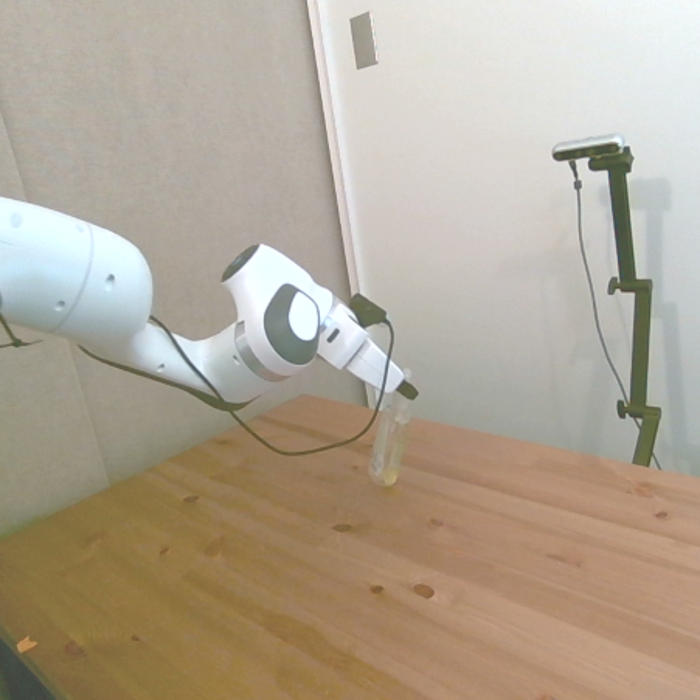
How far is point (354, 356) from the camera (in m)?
0.80
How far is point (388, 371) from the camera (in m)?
0.81
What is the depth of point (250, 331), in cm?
70.4
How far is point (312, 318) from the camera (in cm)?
72.6
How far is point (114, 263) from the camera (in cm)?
52.7
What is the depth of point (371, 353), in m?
0.79
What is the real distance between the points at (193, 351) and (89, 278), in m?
0.23
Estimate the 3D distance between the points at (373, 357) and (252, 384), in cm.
15.9
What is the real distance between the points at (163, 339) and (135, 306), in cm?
14.0
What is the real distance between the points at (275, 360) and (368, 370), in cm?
13.7
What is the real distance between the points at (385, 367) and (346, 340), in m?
0.06
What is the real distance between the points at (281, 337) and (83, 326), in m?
0.21
